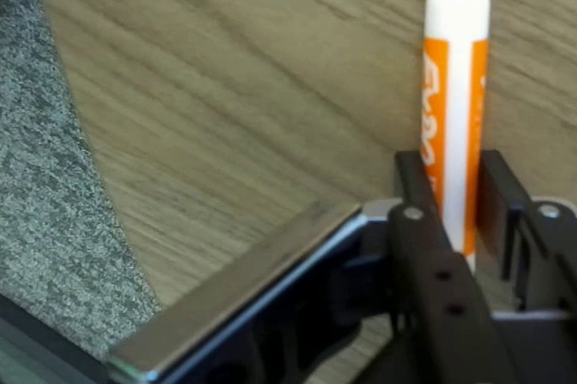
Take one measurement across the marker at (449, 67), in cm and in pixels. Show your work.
Physical size ≈ 1.6 cm
Opposite edges: (424, 65), (485, 70)
Size in pixels = √((485 − 424)² + (70 − 65)²) = 61 px
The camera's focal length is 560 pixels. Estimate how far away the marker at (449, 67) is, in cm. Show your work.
Depth = focal length × physical size ÷ size in pixels = 560 × 1.6 ÷ 61 = 14.7 cm
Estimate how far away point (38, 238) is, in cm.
117.3
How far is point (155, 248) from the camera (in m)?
0.213
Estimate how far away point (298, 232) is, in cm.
12.1
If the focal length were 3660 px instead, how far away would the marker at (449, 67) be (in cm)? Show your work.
Depth = focal length × physical size ÷ size in pixels = 3660 × 1.6 ÷ 61 = 96.0 cm
